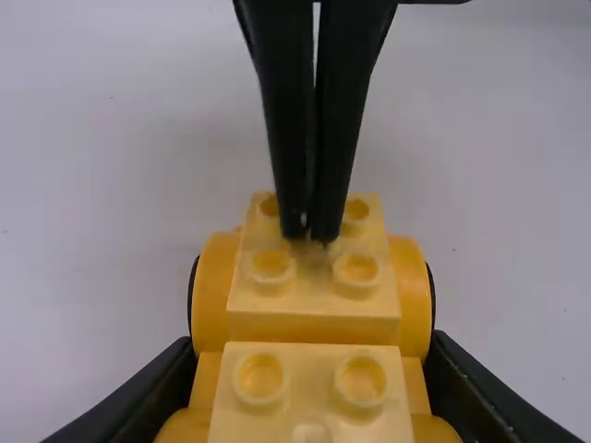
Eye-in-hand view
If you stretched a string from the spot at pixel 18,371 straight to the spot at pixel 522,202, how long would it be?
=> 186 mm
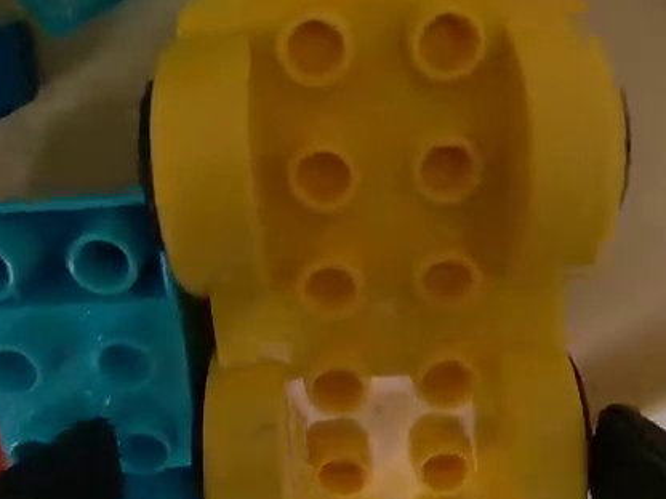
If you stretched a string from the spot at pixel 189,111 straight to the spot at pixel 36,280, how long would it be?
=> 41 mm
